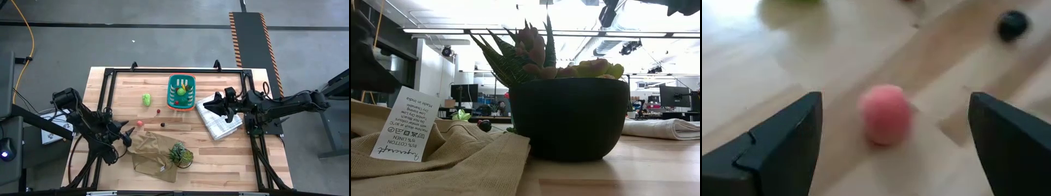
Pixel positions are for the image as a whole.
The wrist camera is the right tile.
Q1. How broad is the pink ball at (886, 114) (cm)? A rough figure will do.
A1. 3

Q2. Where along the depth axis is the pink ball at (886, 114), counting from the camera (cm)? A rough figure will do.
A2. 17

